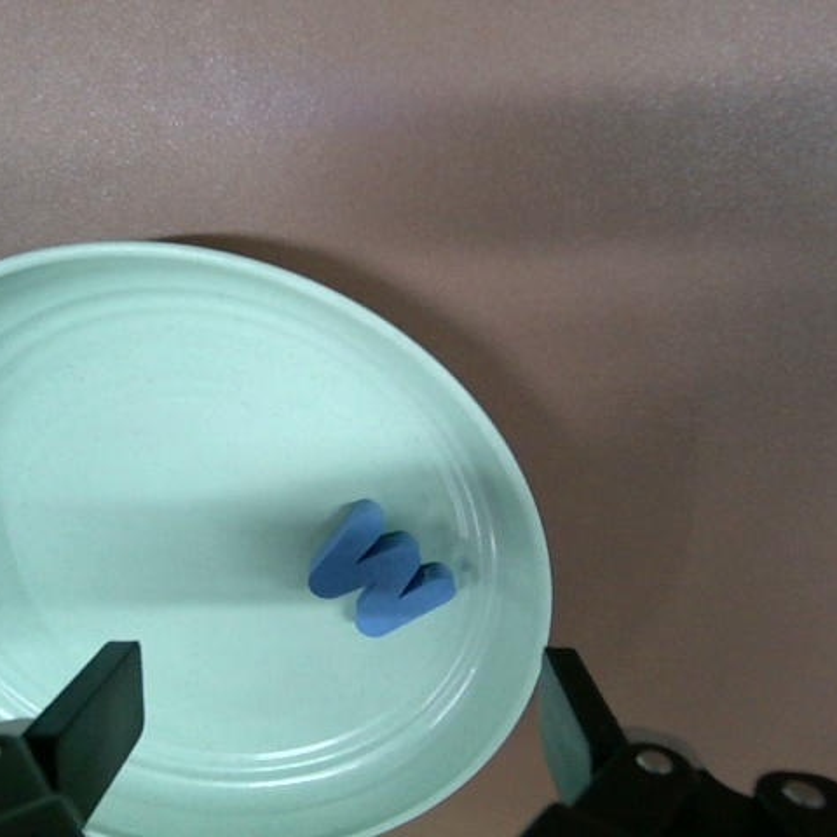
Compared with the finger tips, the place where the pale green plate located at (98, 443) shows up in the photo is higher.
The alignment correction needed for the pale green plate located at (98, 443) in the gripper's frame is 71 mm left and 55 mm up.
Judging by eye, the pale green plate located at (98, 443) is 191 mm from the camera.
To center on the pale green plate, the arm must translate left.
